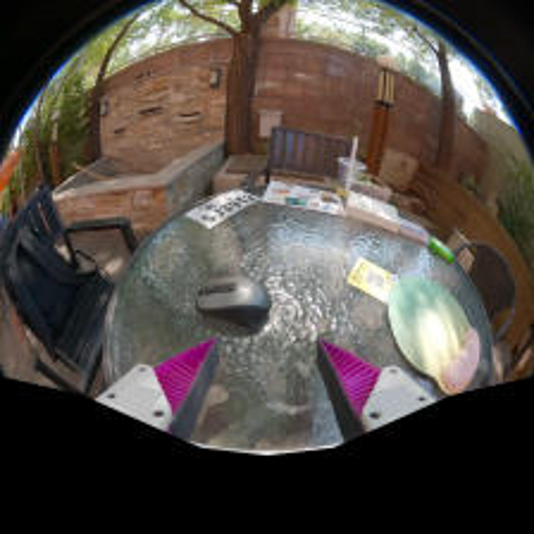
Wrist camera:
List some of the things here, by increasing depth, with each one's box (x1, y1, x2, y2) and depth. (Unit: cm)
1. gray computer mouse: [195, 277, 272, 327]; 23.0 cm
2. green oval mouse pad: [389, 277, 470, 393]; 24.8 cm
3. yellow card: [348, 257, 398, 303]; 32.9 cm
4. white box: [346, 191, 401, 234]; 47.0 cm
5. colorful printed paper: [262, 181, 346, 217]; 54.1 cm
6. black chair: [241, 126, 350, 188]; 104.9 cm
7. white box: [260, 110, 284, 138]; 251.1 cm

